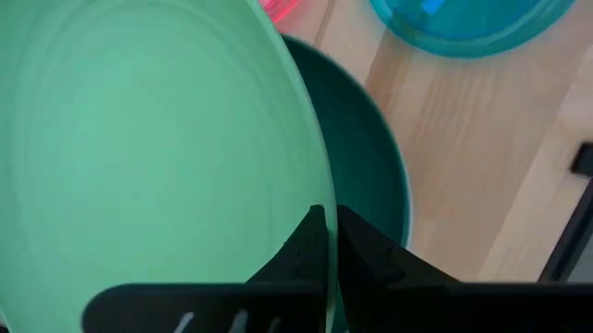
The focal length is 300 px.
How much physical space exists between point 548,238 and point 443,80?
16.0 cm

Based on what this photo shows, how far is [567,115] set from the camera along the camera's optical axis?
235 mm

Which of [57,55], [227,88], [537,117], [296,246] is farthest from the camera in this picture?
[537,117]

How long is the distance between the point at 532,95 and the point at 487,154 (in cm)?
5.5

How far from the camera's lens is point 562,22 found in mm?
226

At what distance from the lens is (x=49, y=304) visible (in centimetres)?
17.8

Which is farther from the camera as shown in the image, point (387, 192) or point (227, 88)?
point (387, 192)

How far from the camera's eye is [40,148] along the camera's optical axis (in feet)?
0.54

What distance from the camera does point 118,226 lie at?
16.4 centimetres

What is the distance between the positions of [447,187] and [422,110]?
0.221 feet

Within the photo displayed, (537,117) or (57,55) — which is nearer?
(57,55)

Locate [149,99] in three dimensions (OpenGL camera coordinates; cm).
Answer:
(-7.2, 3.4, -14.4)

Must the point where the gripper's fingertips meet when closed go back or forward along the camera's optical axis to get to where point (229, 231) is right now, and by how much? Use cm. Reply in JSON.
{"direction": "forward", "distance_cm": 3.2}

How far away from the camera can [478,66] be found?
23.5 cm

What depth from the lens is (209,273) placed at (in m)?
0.15

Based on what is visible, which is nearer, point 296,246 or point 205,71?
point 296,246

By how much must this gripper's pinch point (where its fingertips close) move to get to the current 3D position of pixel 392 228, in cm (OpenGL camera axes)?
(6.4, -2.8, -12.8)

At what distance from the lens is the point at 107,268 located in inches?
6.63

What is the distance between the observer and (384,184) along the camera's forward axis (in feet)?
0.79

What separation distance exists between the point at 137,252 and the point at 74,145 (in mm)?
67

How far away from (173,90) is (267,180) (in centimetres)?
6.2

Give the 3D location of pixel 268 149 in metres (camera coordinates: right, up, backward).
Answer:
(-0.013, 0.009, -0.126)

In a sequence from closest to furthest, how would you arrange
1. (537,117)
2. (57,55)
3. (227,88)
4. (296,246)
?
(296,246)
(227,88)
(57,55)
(537,117)

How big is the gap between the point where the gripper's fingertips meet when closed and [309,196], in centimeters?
1.4

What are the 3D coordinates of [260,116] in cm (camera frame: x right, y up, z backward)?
(-1.6, 2.2, -12.4)

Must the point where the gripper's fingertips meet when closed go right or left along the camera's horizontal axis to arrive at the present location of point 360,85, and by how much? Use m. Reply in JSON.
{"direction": "right", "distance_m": 0.036}

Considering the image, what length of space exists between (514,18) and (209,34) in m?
0.23
